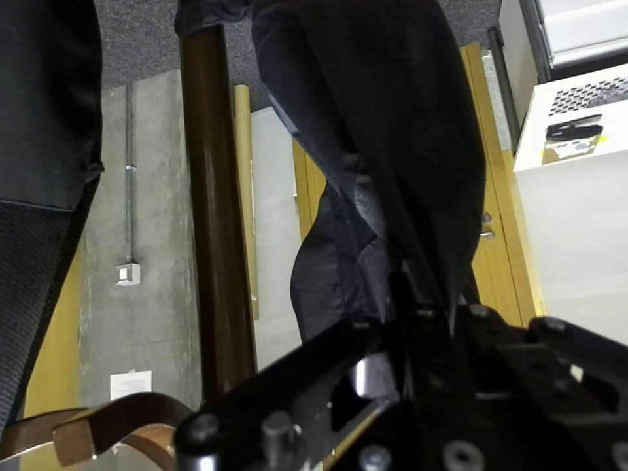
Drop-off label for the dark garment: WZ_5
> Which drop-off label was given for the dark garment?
It is WZ_5.
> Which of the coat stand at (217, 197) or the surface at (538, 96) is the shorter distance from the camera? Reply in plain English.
Of the coat stand at (217, 197) and the surface at (538, 96), nearest the camera position is the coat stand at (217, 197).
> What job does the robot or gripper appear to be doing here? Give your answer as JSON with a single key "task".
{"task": "handling a dark garment near a wooden coat stand"}
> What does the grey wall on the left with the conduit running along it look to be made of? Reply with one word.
Concrete
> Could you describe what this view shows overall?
Dark garments hang near a brown wooden pole with curved pieces, seen from an odd, tilted angle in an indoor room. Behind them are a grey concrete wall, a yellowish wooden door and some white furniture. Black mechanical parts, probably the gripper's, fill the bottom edge.
